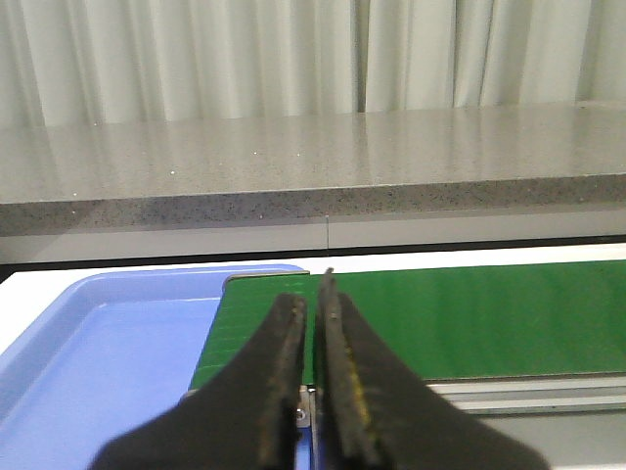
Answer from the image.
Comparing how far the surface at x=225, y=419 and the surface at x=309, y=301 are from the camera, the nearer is the surface at x=225, y=419.
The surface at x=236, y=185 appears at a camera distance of 63.1 centimeters.
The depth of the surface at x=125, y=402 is 39.1 centimeters.
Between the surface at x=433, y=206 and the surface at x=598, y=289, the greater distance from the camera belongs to the surface at x=433, y=206.
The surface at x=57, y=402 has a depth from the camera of 39.5 centimeters.
